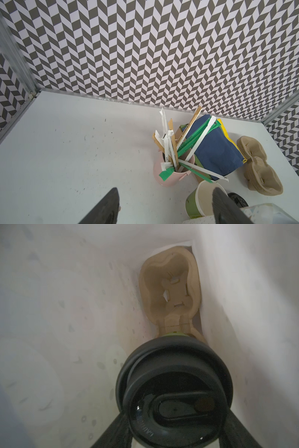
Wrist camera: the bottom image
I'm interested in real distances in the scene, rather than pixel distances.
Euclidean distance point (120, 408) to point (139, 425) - 1.6 cm
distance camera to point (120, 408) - 8.6 cm
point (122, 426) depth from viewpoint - 7.5 cm
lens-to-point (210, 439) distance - 7.3 cm
